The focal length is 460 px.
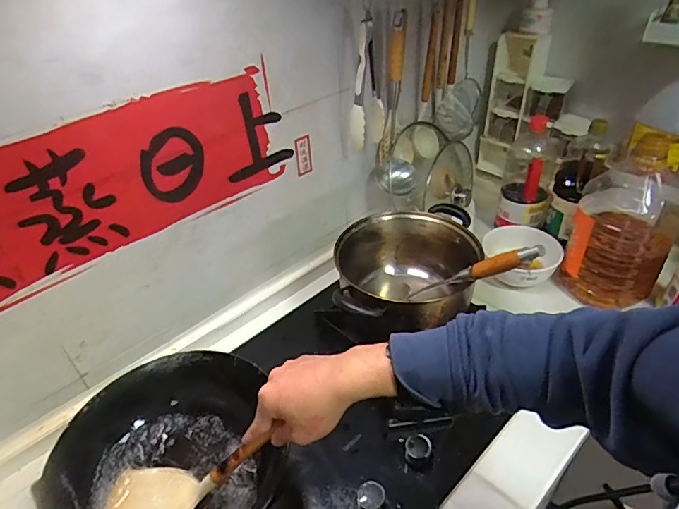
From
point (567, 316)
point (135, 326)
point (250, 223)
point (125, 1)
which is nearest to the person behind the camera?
point (567, 316)

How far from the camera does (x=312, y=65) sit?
790 millimetres

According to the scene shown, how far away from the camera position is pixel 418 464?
66.9 centimetres

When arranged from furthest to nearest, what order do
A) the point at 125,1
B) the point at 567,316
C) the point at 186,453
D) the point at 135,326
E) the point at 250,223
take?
the point at 250,223 > the point at 135,326 > the point at 186,453 > the point at 125,1 > the point at 567,316

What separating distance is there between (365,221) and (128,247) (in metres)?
0.405

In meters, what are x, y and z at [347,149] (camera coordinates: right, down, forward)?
(0.016, -0.211, 0.930)

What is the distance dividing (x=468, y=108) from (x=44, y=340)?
0.961 meters

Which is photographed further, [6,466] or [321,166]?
[321,166]

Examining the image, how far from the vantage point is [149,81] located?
629 millimetres

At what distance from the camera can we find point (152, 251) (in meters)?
0.739

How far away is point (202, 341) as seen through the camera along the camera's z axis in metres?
0.873

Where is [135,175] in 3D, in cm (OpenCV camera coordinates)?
(-29.5, -11.5, 66.9)

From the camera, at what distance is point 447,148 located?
1059mm

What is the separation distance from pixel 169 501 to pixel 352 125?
67.5cm

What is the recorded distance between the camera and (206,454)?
2.141 feet

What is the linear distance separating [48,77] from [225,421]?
50.9cm

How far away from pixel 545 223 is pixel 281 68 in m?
0.699

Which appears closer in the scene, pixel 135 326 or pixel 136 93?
pixel 136 93

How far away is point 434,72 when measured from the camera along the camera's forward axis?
0.970 m

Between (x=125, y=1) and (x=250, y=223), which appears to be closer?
(x=125, y=1)

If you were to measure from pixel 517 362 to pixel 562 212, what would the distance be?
73.6 cm

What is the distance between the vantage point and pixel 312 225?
975 mm

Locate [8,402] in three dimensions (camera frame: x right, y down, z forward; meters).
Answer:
(-0.470, 0.210, 0.656)
